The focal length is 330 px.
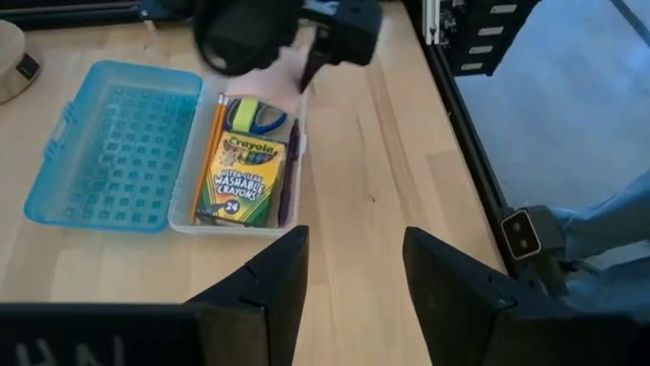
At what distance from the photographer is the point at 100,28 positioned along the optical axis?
0.505m

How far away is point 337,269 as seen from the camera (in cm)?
34.5

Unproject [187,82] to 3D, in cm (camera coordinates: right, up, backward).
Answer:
(-18.5, 13.6, -43.2)

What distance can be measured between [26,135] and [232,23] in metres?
0.378

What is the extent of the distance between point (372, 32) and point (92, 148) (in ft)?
1.138

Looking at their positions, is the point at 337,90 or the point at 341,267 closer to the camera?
the point at 341,267

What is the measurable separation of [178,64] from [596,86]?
6.158ft

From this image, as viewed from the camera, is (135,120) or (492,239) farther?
(135,120)

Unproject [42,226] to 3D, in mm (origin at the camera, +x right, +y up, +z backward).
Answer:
(-317, -44, -360)

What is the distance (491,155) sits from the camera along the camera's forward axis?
1359 mm

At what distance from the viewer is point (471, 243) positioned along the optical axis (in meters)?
0.361

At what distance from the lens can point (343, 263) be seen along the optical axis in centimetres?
34.8

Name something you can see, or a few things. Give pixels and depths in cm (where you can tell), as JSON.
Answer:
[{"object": "small yellow-green crayon box", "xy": [239, 178], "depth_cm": 34.9}, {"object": "thin orange pencils", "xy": [211, 153]}, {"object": "clear pencil case", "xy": [183, 220]}, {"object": "blue-handled scissors", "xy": [254, 116], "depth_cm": 41.4}, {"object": "dark purple pen", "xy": [287, 188], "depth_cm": 37.3}]

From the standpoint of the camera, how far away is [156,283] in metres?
0.335

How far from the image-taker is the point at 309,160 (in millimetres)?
405

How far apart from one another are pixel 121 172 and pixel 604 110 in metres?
1.903

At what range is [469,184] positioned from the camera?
1.296 ft
